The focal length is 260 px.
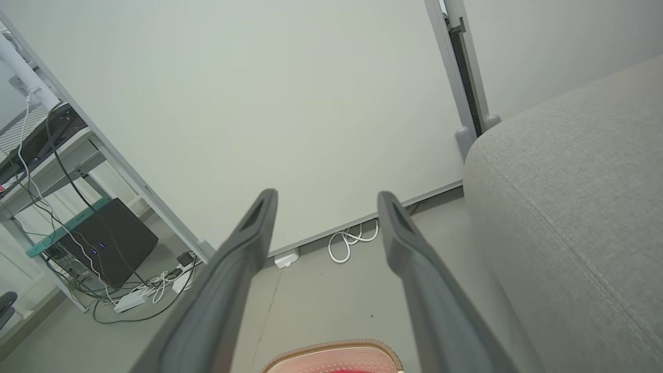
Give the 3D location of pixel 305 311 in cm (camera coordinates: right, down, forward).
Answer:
(-6.9, 37.5, 75.7)

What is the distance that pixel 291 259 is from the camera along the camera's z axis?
3.204ft

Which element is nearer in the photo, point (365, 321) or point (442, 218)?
point (365, 321)

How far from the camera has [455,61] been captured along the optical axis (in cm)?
61.5

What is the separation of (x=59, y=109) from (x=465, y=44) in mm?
1310

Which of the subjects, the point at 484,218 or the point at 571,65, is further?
the point at 571,65

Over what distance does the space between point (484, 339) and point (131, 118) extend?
942mm

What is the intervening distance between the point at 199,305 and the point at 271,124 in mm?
698

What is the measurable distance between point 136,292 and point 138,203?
172.4 centimetres

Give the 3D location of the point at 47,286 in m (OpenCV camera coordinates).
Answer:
(-2.221, 0.797, 1.878)

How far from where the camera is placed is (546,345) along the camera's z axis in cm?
27.0

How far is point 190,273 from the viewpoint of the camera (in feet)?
4.142

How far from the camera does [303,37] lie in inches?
23.81

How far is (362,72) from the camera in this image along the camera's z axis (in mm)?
638

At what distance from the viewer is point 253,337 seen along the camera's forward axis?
2.518ft

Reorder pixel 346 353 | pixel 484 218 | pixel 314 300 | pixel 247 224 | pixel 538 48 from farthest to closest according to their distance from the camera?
pixel 314 300, pixel 538 48, pixel 346 353, pixel 484 218, pixel 247 224

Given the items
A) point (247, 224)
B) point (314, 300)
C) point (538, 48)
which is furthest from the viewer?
point (314, 300)

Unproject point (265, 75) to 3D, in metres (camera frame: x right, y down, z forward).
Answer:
(-0.163, -0.286, 0.652)

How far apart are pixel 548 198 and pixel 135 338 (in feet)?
4.921

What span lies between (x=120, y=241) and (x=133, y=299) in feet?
2.390

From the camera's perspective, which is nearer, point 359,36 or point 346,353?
point 346,353

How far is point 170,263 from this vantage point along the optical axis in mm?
1640

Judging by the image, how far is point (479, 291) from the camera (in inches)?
22.09
